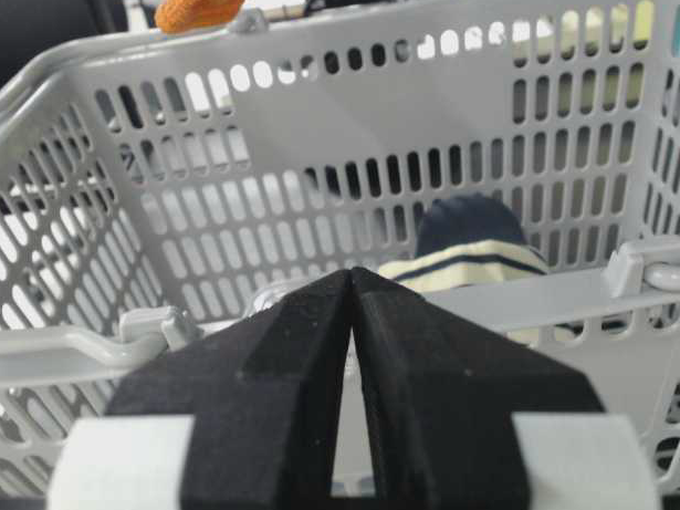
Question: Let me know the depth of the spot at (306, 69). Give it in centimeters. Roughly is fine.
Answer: 49 cm

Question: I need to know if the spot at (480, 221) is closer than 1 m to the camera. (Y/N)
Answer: Y

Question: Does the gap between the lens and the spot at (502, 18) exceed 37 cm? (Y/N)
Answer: Y

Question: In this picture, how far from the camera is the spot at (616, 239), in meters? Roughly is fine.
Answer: 0.55 m

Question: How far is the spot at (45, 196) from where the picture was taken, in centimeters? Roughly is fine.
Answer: 42 cm

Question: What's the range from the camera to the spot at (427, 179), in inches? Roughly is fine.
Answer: 21 in

